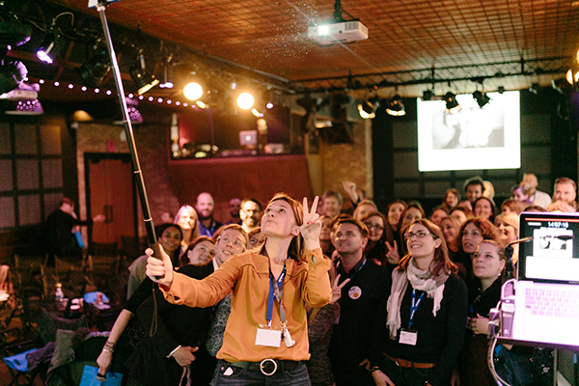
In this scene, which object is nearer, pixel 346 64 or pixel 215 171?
pixel 346 64

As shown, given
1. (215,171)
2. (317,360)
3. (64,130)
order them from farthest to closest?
(215,171) > (64,130) > (317,360)

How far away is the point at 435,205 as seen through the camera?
38.8 ft

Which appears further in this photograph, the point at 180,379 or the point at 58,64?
the point at 58,64

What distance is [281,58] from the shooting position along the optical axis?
7786 mm

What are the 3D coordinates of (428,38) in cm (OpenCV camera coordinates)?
(160, -178, 633)

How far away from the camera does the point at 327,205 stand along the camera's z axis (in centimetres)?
597

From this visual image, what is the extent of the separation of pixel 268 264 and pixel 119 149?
9.70 metres

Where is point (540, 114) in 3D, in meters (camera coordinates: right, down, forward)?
(5.12, -1.60, 11.26)

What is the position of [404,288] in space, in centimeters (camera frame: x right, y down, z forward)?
(60, 50, 286)

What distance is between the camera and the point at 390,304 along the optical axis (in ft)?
9.40

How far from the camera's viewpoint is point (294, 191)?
37.8ft

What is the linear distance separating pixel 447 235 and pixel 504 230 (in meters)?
0.72

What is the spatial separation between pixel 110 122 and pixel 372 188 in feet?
18.9

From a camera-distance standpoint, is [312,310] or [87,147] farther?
[87,147]

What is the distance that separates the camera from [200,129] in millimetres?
12060

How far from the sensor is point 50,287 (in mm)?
6600

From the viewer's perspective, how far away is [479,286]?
317 centimetres

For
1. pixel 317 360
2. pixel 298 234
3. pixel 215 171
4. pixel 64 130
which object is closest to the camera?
pixel 298 234

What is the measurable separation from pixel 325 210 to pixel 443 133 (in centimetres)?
458

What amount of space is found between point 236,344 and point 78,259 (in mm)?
7329

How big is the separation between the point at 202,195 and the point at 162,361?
11.8 ft

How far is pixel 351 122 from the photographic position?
37.3ft
